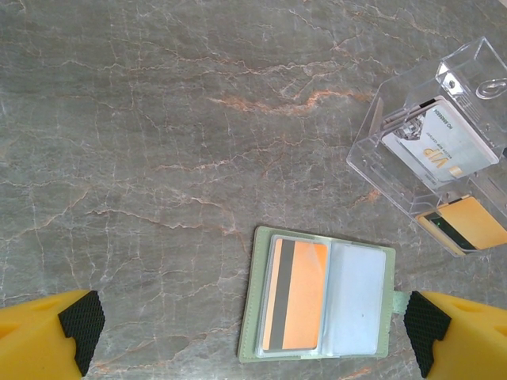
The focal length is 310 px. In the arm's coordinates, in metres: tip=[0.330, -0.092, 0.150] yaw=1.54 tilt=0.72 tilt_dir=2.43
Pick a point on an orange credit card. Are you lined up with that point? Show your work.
Orange credit card: at (296, 294)
Spot straight below the gripper: (158, 256)
Gap right in the image ~ 0.109 m
Gap up in the image ~ -0.038 m
Image right, in the arm's axes = (cos(yaw), sin(yaw)) = (cos(1.54), sin(1.54)) = (0.031, 1.000)
Image up, in the arm's axes = (-sin(yaw), cos(yaw)) = (-1.000, 0.031)
Move = gap right * image right + gap up * image up = 0.109 * (0.031, 1.000) + (-0.038) * (-1.000, 0.031) = (0.041, 0.108) m
New position = tip + move = (0.330, -0.092) + (0.041, 0.108) = (0.371, 0.016) m
Distance to move = sqrt(0.041**2 + 0.108**2) = 0.116 m
Lined up (within 0.02 m)? 0.116 >= 0.02, so no
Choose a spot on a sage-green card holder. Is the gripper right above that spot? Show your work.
Sage-green card holder: at (321, 297)
Spot straight below the gripper: (158, 256)
Gap right in the image ~ 0.134 m
Gap up in the image ~ -0.043 m
Image right, in the arm's axes = (cos(yaw), sin(yaw)) = (cos(1.54), sin(1.54)) = (0.031, 1.000)
Image up, in the arm's axes = (-sin(yaw), cos(yaw)) = (-1.000, 0.031)
Move = gap right * image right + gap up * image up = 0.134 * (0.031, 1.000) + (-0.043) * (-1.000, 0.031) = (0.047, 0.133) m
New position = tip + move = (0.330, -0.092) + (0.047, 0.133) = (0.377, 0.041) m
Distance to move = sqrt(0.047**2 + 0.133**2) = 0.141 m
Lined up (within 0.02 m)? 0.141 >= 0.02, so no
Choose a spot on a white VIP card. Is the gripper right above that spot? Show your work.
White VIP card: at (440, 143)
Spot straight below the gripper: (158, 256)
Gap right in the image ~ 0.233 m
Gap up in the image ~ 0.090 m
Image right, in the arm's axes = (cos(yaw), sin(yaw)) = (cos(1.54), sin(1.54)) = (0.031, 1.000)
Image up, in the arm's axes = (-sin(yaw), cos(yaw)) = (-1.000, 0.031)
Move = gap right * image right + gap up * image up = 0.233 * (0.031, 1.000) + 0.090 * (-1.000, 0.031) = (-0.083, 0.236) m
New position = tip + move = (0.330, -0.092) + (-0.083, 0.236) = (0.247, 0.144) m
Distance to move = sqrt((-0.083)**2 + 0.236**2) = 0.250 m
Lined up (within 0.02 m)? 0.250 >= 0.02, so no
